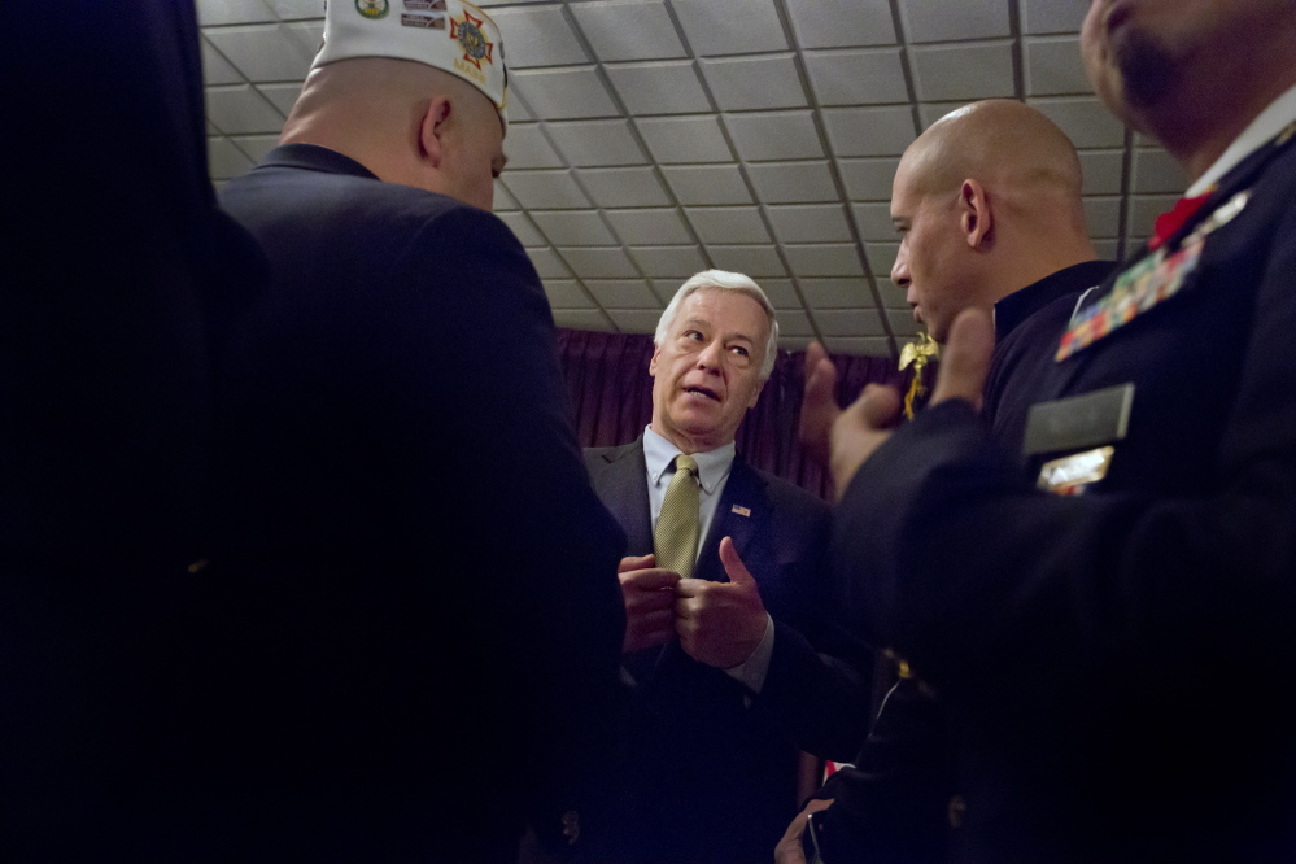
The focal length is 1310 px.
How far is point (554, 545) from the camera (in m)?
1.085
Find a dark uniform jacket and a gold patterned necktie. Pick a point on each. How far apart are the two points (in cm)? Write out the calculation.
Dark uniform jacket: pixel (401, 540), depth ≈ 104.8 cm
Gold patterned necktie: pixel (679, 519), depth ≈ 189.4 cm
Difference in the image plane ≈ 24.6 cm
Depth difference = 189.4 - 104.8 = 84.6 cm
Distance = sqrt(difference in the image plane^2 + depth difference^2) = sqrt(24.6^2 + 84.6^2) = 88.1 cm
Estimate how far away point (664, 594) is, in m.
1.583
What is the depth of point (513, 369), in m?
1.094
